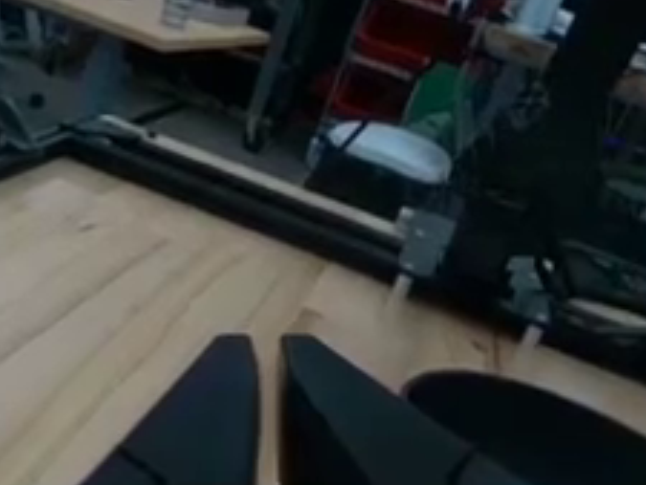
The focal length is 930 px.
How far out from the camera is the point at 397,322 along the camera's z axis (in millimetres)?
726

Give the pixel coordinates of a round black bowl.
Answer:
[592,463]

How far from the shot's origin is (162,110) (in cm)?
440.7

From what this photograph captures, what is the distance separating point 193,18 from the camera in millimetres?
2394

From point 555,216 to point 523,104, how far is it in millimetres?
89

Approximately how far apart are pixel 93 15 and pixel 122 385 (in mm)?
1751

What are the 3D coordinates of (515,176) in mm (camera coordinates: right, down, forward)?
(142, -50, 730)

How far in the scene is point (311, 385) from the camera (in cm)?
9.1

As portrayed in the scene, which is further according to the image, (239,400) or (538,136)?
(538,136)

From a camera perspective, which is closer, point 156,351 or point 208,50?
point 156,351

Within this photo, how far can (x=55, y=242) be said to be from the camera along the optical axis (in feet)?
2.083

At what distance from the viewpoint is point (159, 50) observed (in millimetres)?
2077

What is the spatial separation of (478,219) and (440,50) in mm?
3794

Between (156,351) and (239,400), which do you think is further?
(156,351)

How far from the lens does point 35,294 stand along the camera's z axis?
0.548 metres

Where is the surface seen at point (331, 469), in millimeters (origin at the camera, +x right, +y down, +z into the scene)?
(0, 20, 83)

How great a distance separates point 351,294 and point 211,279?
0.414 ft

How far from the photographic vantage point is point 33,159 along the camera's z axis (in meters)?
0.764
